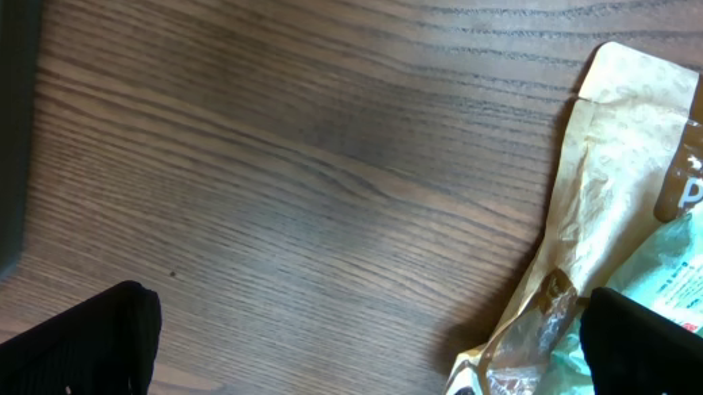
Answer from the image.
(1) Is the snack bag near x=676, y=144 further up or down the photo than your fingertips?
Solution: In the photo, the snack bag near x=676, y=144 appears further up.
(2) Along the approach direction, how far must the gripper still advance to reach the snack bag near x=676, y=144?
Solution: I'd say 4.0 inches.
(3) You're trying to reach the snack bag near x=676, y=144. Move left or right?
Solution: I'd say right.
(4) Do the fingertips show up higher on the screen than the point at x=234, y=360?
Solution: Yes.
